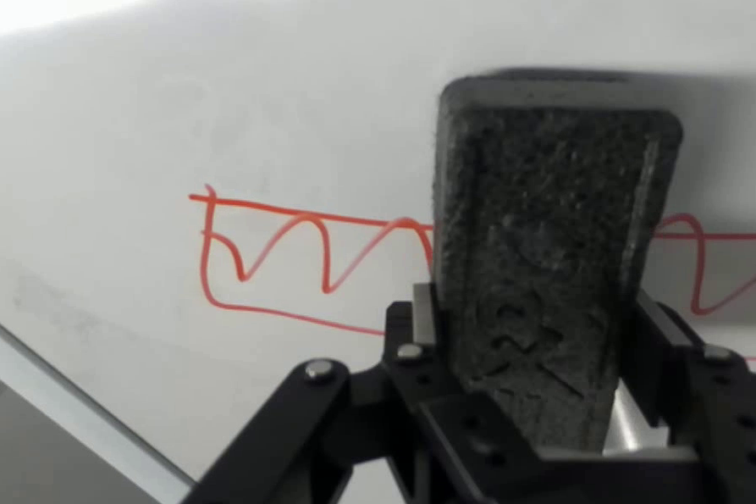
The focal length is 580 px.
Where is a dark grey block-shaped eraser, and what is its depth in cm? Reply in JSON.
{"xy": [556, 146], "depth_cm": 12.8}
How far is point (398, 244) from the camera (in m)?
0.195
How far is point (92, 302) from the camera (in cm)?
23.2
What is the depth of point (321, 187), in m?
0.188
